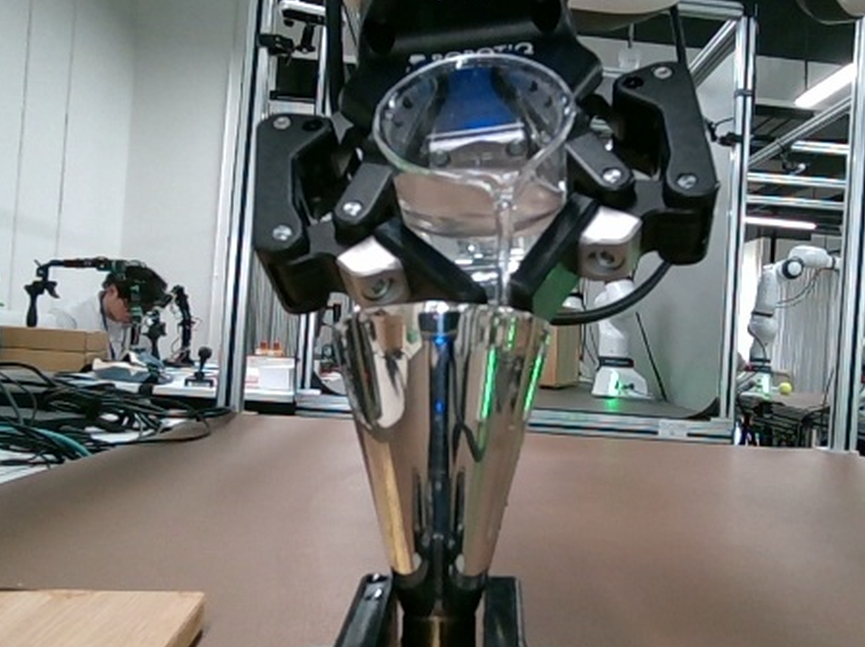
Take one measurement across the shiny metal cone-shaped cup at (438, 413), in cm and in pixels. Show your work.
Physical size ~ 4.9 cm
Opposite edges: (432, 577), (443, 304)
Size in pixels = sqrt((443 - 432)**2 + (577 - 304)**2) = 273 px
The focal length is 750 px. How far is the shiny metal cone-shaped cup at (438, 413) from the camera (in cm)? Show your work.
Distance from the camera = focal length * physical size / size in pixels = 750 * 4.9 / 273 = 13.5 cm
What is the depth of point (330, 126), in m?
0.26
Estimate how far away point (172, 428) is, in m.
1.18
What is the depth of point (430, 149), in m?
0.23
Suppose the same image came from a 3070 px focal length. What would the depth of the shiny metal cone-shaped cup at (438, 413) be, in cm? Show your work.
Distance from the camera = focal length * physical size / size in pixels = 3070 * 4.9 / 273 = 55.1 cm
